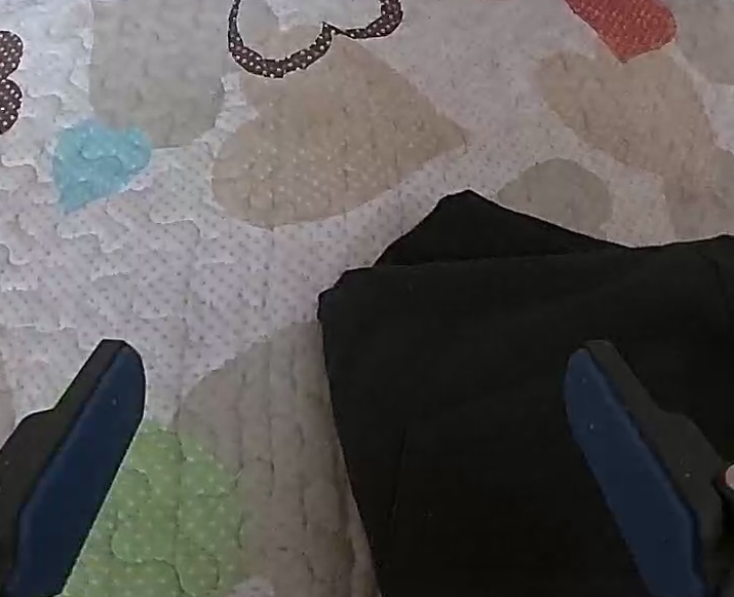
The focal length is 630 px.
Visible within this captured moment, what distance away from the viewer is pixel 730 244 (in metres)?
0.204

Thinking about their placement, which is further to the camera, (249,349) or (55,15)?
(55,15)

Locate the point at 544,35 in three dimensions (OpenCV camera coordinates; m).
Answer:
(0.108, -0.154, 0.343)

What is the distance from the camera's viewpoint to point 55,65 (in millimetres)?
302

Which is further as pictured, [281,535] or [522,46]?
[522,46]

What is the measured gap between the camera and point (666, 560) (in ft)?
0.233

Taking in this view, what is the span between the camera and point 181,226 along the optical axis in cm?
26.0

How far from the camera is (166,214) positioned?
0.263 meters

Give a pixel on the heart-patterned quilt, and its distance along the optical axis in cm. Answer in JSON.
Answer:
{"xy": [153, 202], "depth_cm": 26.6}

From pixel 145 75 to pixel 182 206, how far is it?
0.094m

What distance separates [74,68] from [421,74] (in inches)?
7.53

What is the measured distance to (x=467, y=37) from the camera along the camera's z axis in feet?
1.098

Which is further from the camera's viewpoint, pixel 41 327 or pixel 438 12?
pixel 438 12

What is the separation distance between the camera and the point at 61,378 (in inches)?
8.64

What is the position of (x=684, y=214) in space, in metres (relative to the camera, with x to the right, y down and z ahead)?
(0.156, -0.036, 0.281)

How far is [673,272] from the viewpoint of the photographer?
19.4 cm

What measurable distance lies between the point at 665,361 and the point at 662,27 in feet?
0.960

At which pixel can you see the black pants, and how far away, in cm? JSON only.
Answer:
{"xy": [496, 425], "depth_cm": 18.0}

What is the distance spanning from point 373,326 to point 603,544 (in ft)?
0.325
